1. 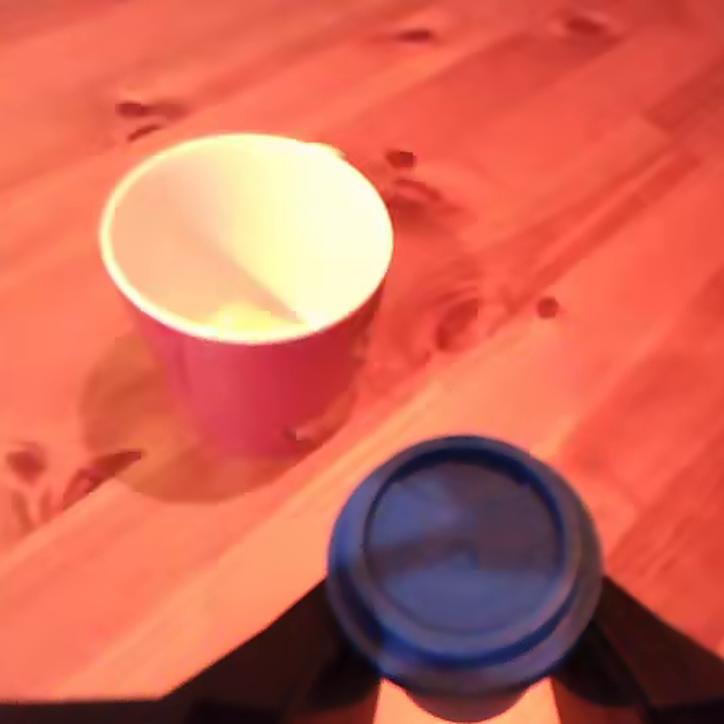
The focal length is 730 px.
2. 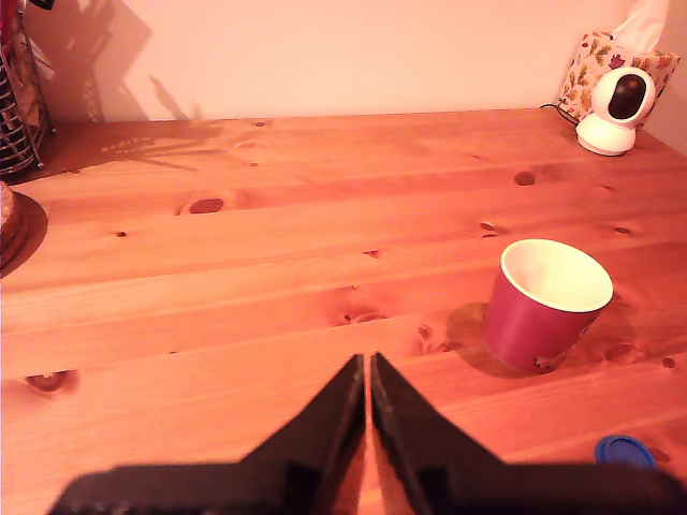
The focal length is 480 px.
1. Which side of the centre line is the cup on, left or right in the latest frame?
right
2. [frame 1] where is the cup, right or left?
left
